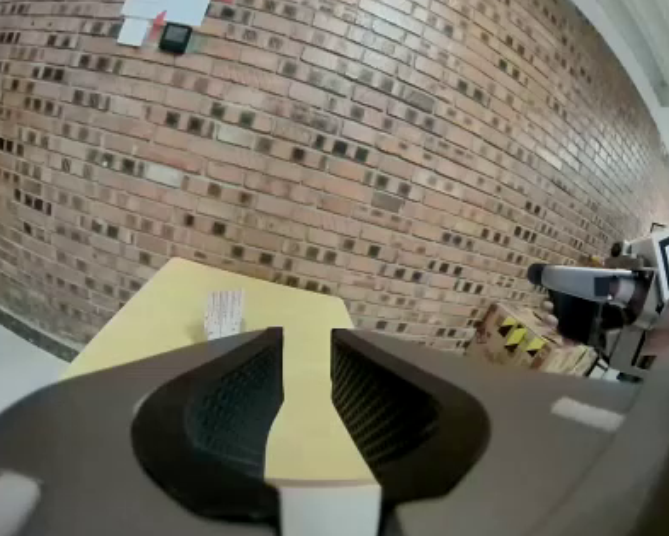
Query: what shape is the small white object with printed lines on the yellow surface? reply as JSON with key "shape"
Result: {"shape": "rectangular"}
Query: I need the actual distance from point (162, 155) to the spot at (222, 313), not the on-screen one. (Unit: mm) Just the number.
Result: 532
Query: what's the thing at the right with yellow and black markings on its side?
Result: A cardboard box
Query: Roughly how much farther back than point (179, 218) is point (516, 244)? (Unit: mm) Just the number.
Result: 380
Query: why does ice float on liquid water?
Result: Ice is less dense than liquid water because its molecules lock into a more open structure when it freezes.
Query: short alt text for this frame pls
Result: Gripper facing a yellow table by a brick wall
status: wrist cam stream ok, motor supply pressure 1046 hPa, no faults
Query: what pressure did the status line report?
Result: The status line reported a pressure of 1046 hPa.
